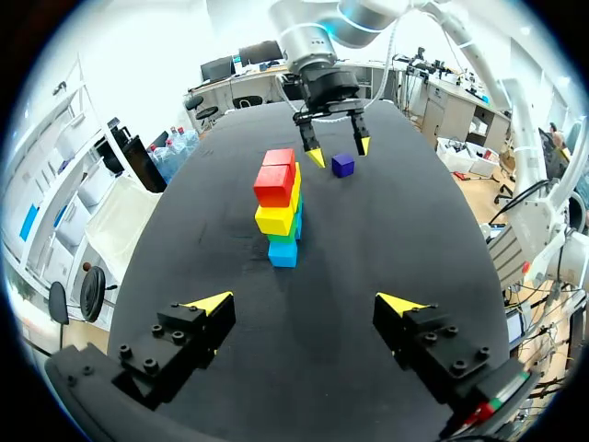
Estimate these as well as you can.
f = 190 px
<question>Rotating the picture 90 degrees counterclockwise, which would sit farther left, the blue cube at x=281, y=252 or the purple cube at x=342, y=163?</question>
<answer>the purple cube</answer>
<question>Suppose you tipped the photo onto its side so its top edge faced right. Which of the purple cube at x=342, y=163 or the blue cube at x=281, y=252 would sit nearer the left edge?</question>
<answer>the blue cube</answer>
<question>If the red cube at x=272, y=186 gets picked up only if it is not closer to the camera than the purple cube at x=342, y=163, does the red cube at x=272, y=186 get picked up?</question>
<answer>no</answer>
